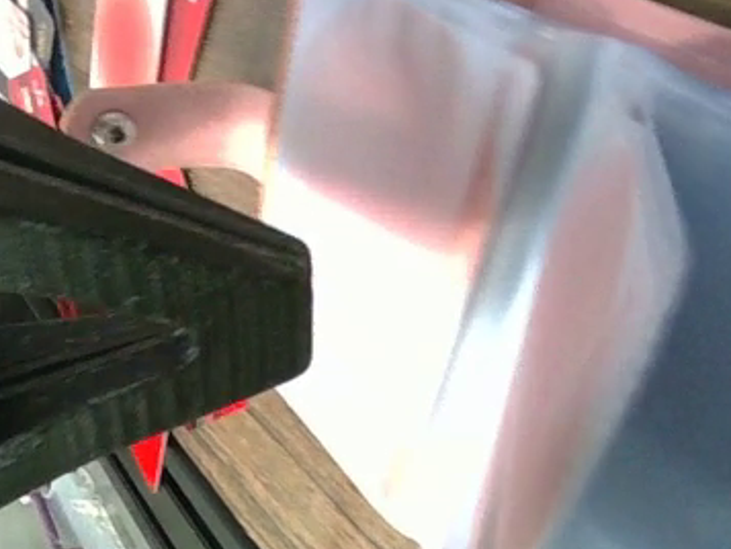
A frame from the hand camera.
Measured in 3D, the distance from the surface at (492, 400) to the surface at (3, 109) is 8 centimeters.
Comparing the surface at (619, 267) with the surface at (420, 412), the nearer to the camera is the surface at (619, 267).
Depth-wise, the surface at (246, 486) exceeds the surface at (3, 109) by 13 centimeters.
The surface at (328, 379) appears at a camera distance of 16 centimeters.
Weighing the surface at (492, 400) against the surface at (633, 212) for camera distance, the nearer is the surface at (633, 212).
